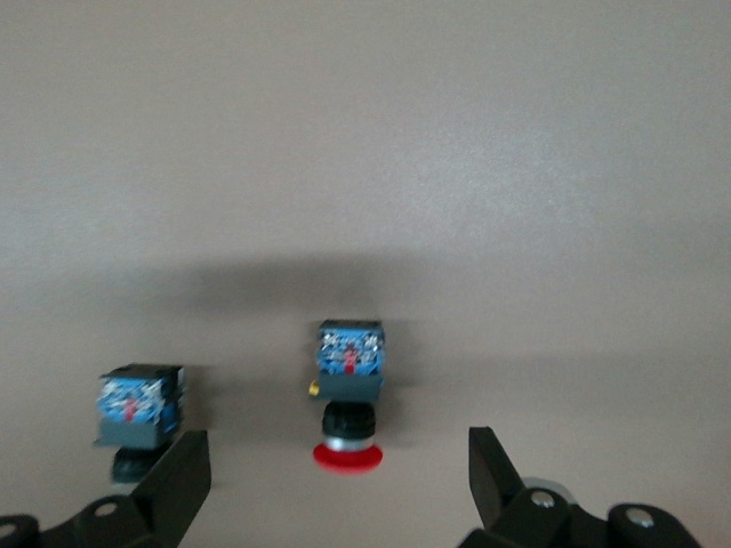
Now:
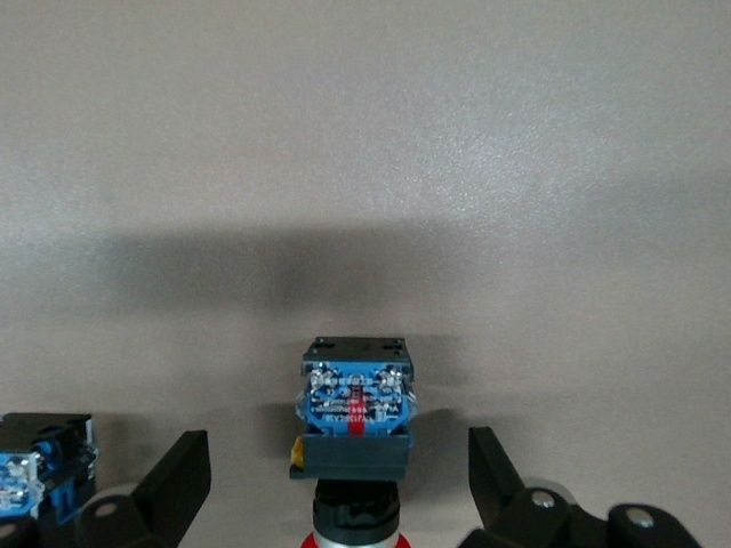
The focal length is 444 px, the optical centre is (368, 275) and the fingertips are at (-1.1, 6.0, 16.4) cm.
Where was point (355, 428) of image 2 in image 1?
[348, 370]
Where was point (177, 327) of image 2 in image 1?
[238, 313]
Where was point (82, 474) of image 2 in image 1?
[176, 403]
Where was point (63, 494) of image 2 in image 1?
[168, 411]
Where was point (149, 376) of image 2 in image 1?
[220, 342]
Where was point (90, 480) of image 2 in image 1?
[179, 408]
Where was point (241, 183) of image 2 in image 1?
[283, 222]
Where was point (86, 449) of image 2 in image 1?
[178, 388]
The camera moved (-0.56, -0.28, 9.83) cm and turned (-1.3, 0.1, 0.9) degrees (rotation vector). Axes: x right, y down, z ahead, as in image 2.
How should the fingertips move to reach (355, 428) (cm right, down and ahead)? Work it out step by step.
In image 1: (348, 370)
Lens distortion: small
Corrected for the turn = (348, 370) rotated by (1.3, -0.1, -0.9) degrees = (349, 360)
Shift in y = 360 − 428 = -68 px
Pixels from centre = 360 − 275 = 85 px
Depth = (focal length × move down − pixels from centre × move ahead) ÷ shift = (444 × (-0.28) − 85 × 9.83) ÷ (-68) = (-124.32 − 835.55) ÷ (-68) = -959.87 ÷ (-68) = 14.1 cm
Right of the camera = (x − centre x) × depth ÷ focal length = (355 − 368) × 14.1 ÷ 444 = -0.4 cm
Down from the camera = (y − centre y) × depth ÷ focal length = (428 − 275) × 14.1 ÷ 444 = 4.9 cm
From the fingertips = (right, down, depth) − fingertips = (-0.4, 4.9, 14.1) − (-1.1, 6.0, 16.4) = (0.7, -1.1, -2.3) cm
Between the fingers? maybe
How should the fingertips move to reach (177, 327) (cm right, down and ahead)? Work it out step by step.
In image 1: (238, 313)
Lens distortion: small
Corrected for the turn = (238, 313) rotated by (1.3, -0.1, -0.9) degrees = (238, 305)
Shift in x = 238 − 177 = 61 px
Pixels from centre = 238 − 368 = -130 px
Depth = (focal length × move right − pixels from centre × move ahead) ÷ shift = (444 × (-0.56) − (-130) × 9.83) ÷ 61 = (-248.64 − (-1277.9)) ÷ 61 = 1029.26 ÷ 61 = 16.9 cm
Right of the camera = (x − centre x) × depth ÷ focal length = (177 − 368) × 16.9 ÷ 444 = -7.3 cm
Down from the camera = (y − centre y) × depth ÷ focal length = (327 − 275) × 16.9 ÷ 444 = 2.0 cm
From the fingertips = (right, down, depth) − fingertips = (-7.3, 2.0, 16.9) − (-1.1, 6.0, 16.4) = (-6.2, -4.0, 0.5) cm
Between the fingers? no
